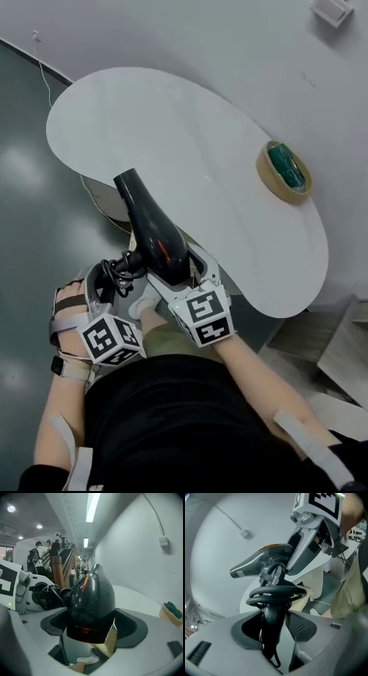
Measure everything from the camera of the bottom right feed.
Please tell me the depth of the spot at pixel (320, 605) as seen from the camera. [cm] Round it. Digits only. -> 69
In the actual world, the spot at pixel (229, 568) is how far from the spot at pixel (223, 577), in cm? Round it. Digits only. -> 22
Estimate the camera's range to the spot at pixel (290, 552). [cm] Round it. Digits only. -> 12
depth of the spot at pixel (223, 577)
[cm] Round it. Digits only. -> 71
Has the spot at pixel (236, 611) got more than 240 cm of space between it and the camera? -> no
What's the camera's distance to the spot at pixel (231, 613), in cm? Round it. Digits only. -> 148
